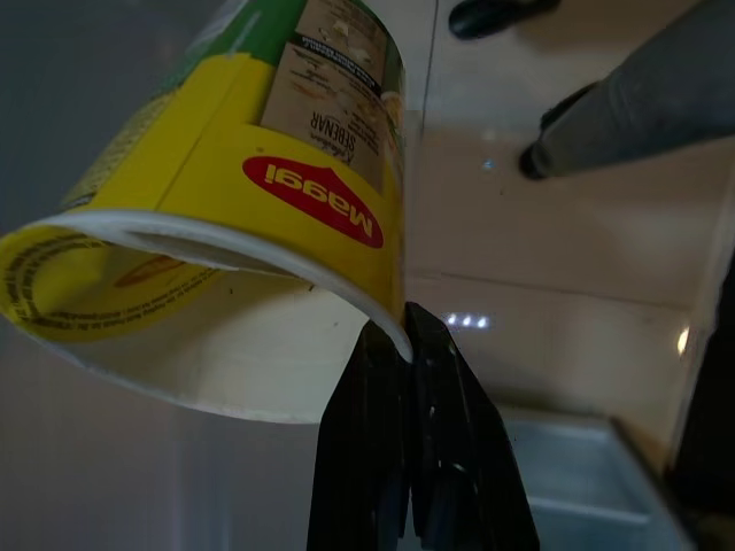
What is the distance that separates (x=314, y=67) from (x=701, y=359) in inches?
41.99

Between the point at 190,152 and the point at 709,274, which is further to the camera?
the point at 709,274

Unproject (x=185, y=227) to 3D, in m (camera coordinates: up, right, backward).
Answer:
(0.006, -0.026, -0.064)

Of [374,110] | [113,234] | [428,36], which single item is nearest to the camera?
[113,234]

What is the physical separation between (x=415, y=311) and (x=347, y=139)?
0.120 feet

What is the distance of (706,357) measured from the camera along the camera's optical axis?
910mm

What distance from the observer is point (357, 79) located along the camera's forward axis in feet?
0.361

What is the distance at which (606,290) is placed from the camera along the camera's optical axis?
0.930m

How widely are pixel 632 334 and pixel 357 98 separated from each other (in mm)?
992

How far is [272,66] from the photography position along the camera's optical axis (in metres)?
0.093

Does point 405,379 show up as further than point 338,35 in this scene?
No

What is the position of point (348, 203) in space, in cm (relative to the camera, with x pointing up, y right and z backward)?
(1.2, -0.4, -8.2)

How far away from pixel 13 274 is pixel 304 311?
7.5 centimetres

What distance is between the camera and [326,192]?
0.079 m

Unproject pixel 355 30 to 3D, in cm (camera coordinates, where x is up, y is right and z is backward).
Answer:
(6.5, -0.5, -12.5)

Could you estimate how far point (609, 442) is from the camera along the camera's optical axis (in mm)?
898

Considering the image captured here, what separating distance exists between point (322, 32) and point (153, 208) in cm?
6.9

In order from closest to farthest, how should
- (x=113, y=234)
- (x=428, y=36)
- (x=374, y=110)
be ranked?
(x=113, y=234) → (x=374, y=110) → (x=428, y=36)

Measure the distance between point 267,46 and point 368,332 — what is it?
0.208ft

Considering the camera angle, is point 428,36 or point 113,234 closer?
point 113,234

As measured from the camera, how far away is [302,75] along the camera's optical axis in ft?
0.316

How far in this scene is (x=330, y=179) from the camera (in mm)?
82

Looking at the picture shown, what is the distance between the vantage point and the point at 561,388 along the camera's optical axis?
952mm
